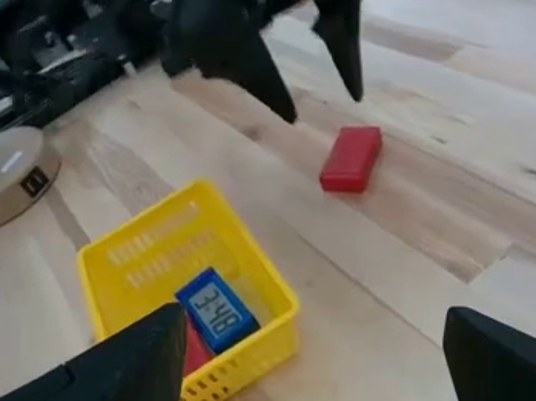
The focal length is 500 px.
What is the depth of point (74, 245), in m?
0.473
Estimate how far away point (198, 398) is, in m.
0.290
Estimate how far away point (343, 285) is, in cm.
34.5
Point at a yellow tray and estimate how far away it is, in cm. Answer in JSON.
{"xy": [186, 237], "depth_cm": 38.8}
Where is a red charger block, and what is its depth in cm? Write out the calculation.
Pixel: (347, 169)
Edges: (332, 152), (371, 166)
Apparent span = √((371 − 332)² + (166 − 152)²) = 41 px
Physical span ≈ 3.5 cm
Distance = focal length × physical span ÷ apparent span = 500 × 3.5 ÷ 41 = 42.7 cm
